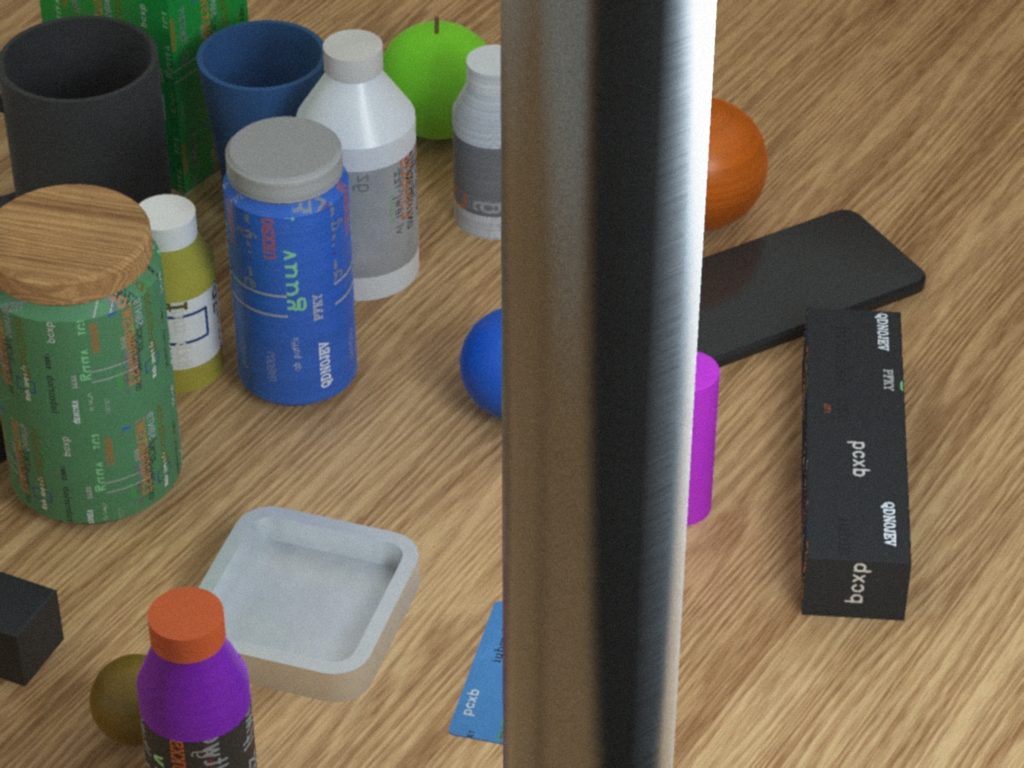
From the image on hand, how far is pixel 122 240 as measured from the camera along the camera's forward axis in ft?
3.945

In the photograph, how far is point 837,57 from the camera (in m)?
1.590

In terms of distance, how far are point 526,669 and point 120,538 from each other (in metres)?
0.620

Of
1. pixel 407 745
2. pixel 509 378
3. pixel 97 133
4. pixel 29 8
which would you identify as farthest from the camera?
pixel 29 8

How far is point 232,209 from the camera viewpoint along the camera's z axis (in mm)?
1272

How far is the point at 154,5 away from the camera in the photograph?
140.9cm

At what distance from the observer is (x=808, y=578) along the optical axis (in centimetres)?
121.2

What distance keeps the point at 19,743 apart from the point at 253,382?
0.808 feet

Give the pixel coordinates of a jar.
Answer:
[85,356]

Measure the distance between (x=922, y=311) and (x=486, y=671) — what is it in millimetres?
347

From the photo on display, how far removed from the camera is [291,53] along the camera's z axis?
1.437 meters

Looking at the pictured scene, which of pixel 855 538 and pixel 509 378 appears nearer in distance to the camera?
pixel 509 378

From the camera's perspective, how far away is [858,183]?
4.890 ft

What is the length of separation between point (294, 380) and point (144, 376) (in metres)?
0.112

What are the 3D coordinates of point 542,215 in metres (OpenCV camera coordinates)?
(0.007, -0.037, 0.583)

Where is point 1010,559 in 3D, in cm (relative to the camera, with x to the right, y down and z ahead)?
(23.4, 8.3, 125.6)

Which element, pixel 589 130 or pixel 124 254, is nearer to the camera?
pixel 589 130

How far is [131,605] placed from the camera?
4.043ft
